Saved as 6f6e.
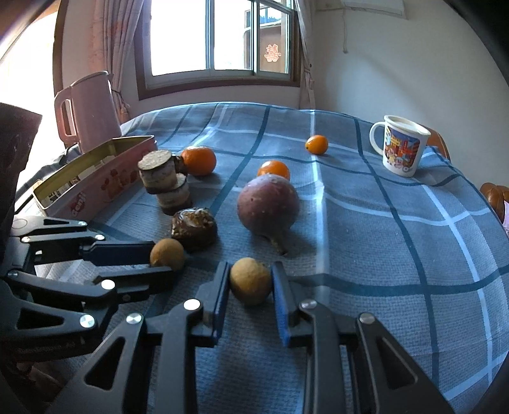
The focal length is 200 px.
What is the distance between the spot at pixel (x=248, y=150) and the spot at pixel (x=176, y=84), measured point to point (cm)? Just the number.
120.2
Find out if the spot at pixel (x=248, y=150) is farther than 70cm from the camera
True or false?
false
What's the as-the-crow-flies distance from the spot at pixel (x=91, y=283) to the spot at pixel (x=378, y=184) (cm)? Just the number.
32.6
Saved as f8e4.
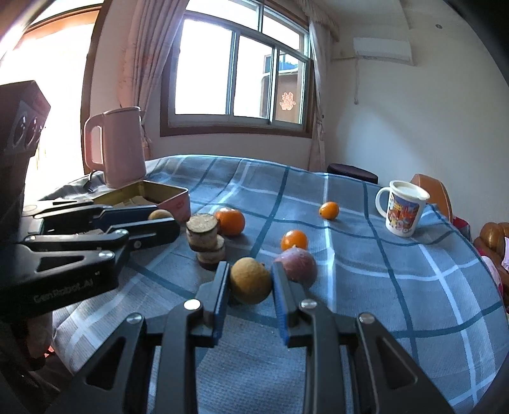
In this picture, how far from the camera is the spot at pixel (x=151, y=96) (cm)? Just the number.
89.6
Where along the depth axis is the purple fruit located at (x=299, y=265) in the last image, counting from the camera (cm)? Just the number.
16.8
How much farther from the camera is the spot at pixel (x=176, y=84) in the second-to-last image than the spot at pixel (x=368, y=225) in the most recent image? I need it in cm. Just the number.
70.1
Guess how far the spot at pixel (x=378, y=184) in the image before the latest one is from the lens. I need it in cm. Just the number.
23.5
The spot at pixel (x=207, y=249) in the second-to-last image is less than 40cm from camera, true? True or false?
true
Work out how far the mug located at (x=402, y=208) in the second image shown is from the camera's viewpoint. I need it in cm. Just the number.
29.0
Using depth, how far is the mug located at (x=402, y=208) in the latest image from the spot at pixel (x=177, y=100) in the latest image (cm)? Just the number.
147.2
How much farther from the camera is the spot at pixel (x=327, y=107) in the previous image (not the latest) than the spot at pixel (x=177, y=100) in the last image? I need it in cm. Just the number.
95.6
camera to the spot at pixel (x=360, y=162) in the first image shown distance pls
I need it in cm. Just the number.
29.5
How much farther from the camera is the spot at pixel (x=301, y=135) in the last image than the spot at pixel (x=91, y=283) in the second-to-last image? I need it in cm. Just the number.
207.4
